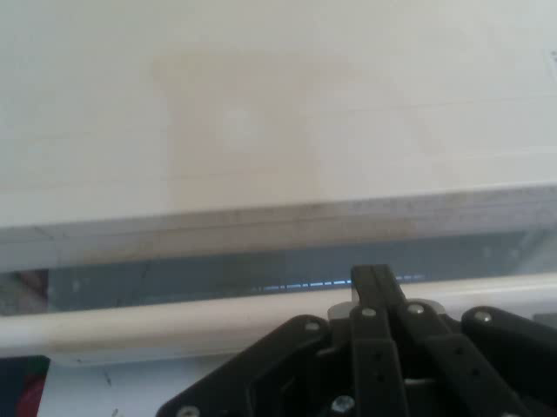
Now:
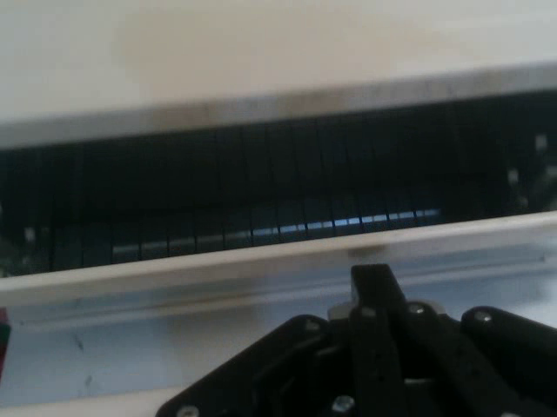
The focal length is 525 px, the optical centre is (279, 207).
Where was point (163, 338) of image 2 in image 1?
[180, 378]
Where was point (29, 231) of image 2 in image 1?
[74, 279]
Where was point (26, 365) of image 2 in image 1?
[62, 394]
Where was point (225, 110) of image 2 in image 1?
[251, 220]
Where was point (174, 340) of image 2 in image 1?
[189, 380]
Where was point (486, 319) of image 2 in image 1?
on the gripper
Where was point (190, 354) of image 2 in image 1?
hidden
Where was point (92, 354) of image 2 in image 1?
[119, 388]
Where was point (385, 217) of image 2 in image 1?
hidden
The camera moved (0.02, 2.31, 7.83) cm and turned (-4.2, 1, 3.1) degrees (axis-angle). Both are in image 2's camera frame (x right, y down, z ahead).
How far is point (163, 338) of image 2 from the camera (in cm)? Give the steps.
In image 1: (180, 378)
Lens distortion: small
Without the rotation = (180, 378) rotated by (4.2, -1, -3.1) degrees = (181, 342)
Disparity in x = 181 - 163 = 18 px
Pixels from centre = 181 - 279 = -98 px
Depth = (focal length × move right - pixels from centre × move ahead) / disparity = (525 × 0.02 - (-98) × 7.83) / 18 = (10.5 - (-767.34)) / 18 = 777.84 / 18 = 43.2 cm
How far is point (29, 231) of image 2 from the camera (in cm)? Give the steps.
In image 1: (74, 279)
Lens distortion: small
Without the rotation = (74, 279) rotated by (4.2, -1, -3.1) degrees = (68, 252)
Disparity in x = 68 - 29 = 39 px
Pixels from centre = 68 - 279 = -211 px
Depth = (focal length × move right - pixels from centre × move ahead) / disparity = (525 × 0.02 - (-211) × 7.83) / 39 = (10.5 - (-1652.13)) / 39 = 1662.63 / 39 = 42.6 cm
